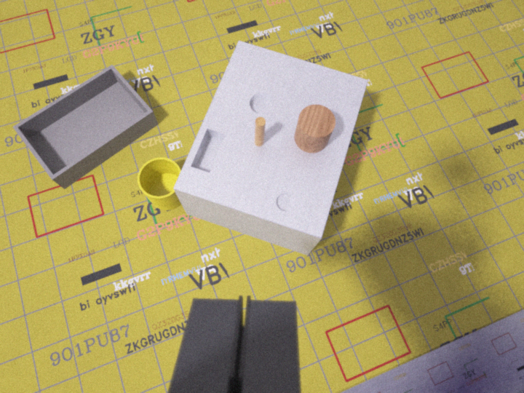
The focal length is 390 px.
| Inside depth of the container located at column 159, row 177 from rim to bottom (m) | 0.03 |
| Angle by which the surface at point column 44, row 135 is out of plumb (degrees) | 90 |
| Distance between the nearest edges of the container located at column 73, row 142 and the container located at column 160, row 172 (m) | 0.05 |
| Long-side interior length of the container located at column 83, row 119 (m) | 0.10 |
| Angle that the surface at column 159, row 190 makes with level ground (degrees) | 0 |
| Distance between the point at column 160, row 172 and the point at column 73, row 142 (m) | 0.09 |
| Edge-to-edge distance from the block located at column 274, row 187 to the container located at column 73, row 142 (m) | 0.06 |
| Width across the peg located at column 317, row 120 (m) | 0.03 |
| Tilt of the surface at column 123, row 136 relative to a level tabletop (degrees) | 89 |
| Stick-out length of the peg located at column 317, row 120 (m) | 0.03 |
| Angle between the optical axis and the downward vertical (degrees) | 19 |
